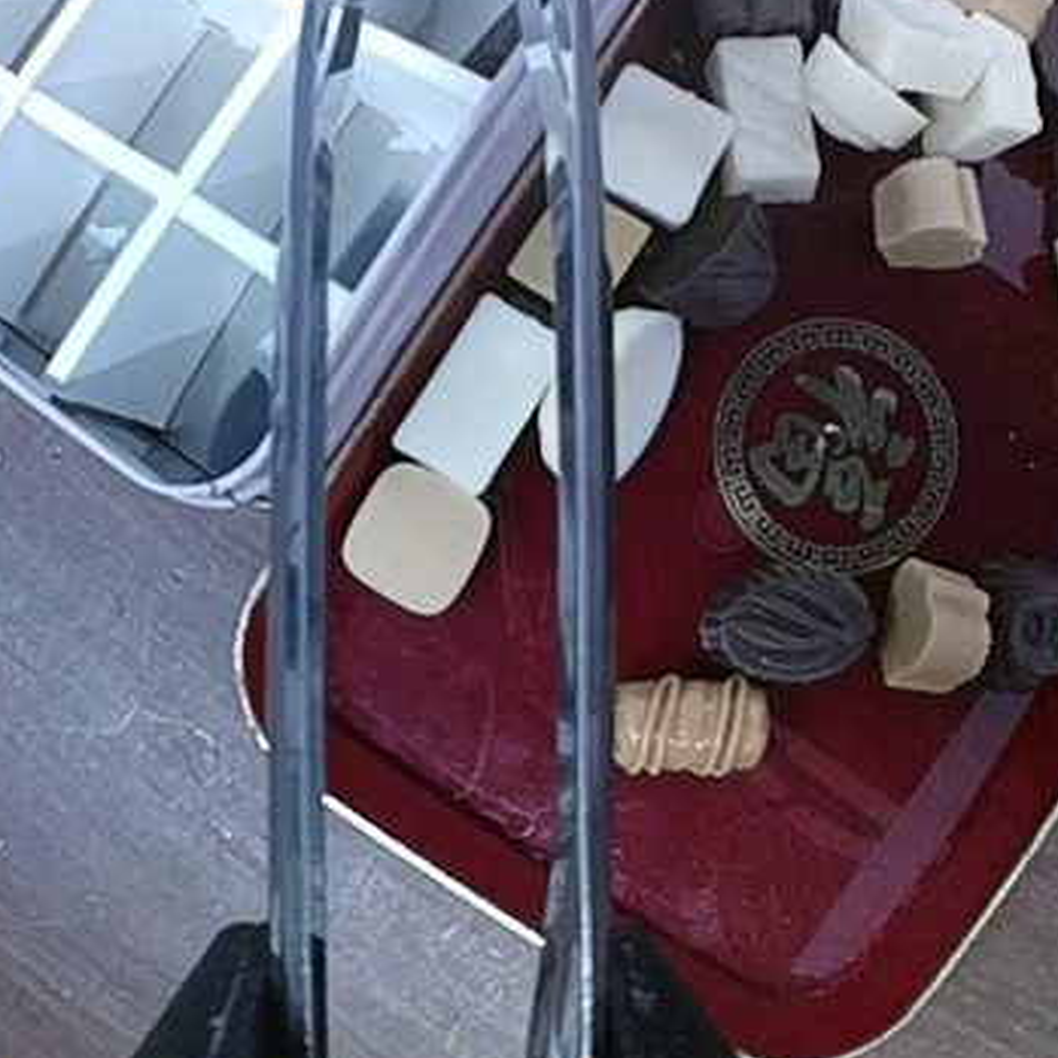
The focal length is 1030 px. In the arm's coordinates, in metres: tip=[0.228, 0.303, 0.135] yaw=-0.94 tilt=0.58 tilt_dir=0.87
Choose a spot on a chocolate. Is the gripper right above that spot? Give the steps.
Chocolate: pixel (788, 621)
Going straight down, the gripper lands at: (522, 754)
Offset right in the image ≈ 0.054 m
Offset up in the image ≈ 0.027 m
Image right, in the arm's axes = (cos(yaw), sin(yaw)) = (cos(-0.94), sin(-0.94)) = (0.590, -0.808)
Image up, in the arm's axes = (-sin(yaw), cos(yaw)) = (0.808, 0.590)
Move = offset right · image right + offset up · image up = 0.054 · (0.590, -0.808) + 0.027 · (0.808, 0.590) = (0.054, -0.028) m
New position = tip + move = (0.228, 0.303) + (0.054, -0.028) = (0.282, 0.275) m
Distance to move = √(0.054² + (-0.028)²) = 0.061 m
Lined up (within 0.02 m)? 0.061 ≥ 0.02, so no
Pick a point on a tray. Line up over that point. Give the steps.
Tray: pixel (86, 147)
Going straight down, the gripper lands at: (522, 754)
Offset right in the image ≈ -0.076 m
Offset up in the image ≈ 0.121 m
Image right, in the arm's axes = (cos(yaw), sin(yaw)) = (cos(-0.94), sin(-0.94)) = (0.590, -0.808)
Image up, in the arm's axes = (-sin(yaw), cos(yaw)) = (0.808, 0.590)
Move = offset right · image right + offset up · image up = -0.076 · (0.590, -0.808) + 0.121 · (0.808, 0.590) = (0.053, 0.133) m
New position = tip + move = (0.228, 0.303) + (0.053, 0.133) = (0.281, 0.436) m
Distance to move = √(0.053² + 0.133²) = 0.143 m
Lined up already (within 0.02 m)? 0.143 ≥ 0.02, so no
